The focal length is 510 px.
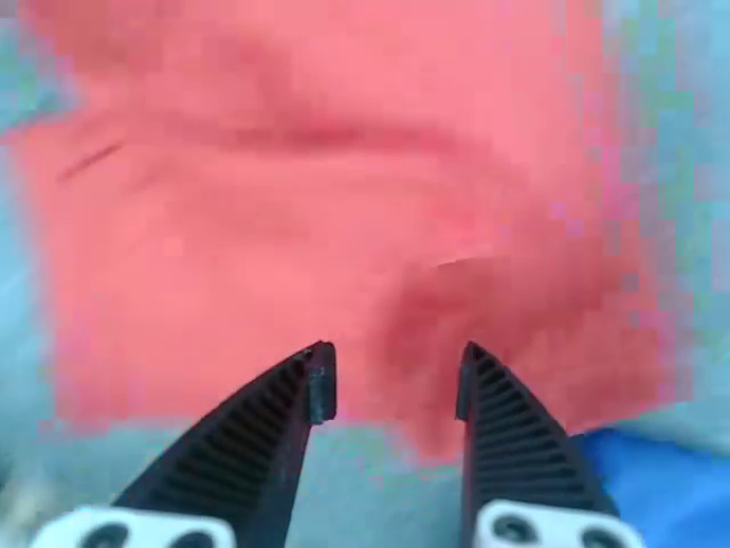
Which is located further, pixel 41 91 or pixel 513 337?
pixel 513 337

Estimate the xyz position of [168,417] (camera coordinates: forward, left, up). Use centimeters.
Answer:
(18.9, 7.6, -5.2)

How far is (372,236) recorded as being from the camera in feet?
0.56

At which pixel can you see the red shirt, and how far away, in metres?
[321, 207], 0.164 metres

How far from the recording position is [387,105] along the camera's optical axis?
0.15 metres

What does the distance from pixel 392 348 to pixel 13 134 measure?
0.14m

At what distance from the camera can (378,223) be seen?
16.8 cm

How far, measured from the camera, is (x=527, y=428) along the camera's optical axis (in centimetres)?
9.8

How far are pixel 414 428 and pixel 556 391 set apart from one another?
56mm

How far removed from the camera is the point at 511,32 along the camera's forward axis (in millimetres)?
152

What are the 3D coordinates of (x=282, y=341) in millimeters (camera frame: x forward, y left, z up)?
(181, 33, -24)

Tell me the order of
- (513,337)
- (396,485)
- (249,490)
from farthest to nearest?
(396,485), (513,337), (249,490)

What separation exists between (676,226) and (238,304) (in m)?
0.15

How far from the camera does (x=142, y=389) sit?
183mm

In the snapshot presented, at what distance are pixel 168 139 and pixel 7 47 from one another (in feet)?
0.15

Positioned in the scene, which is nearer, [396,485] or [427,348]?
[427,348]

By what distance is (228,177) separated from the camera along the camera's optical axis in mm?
158

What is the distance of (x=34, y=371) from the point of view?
0.18 metres
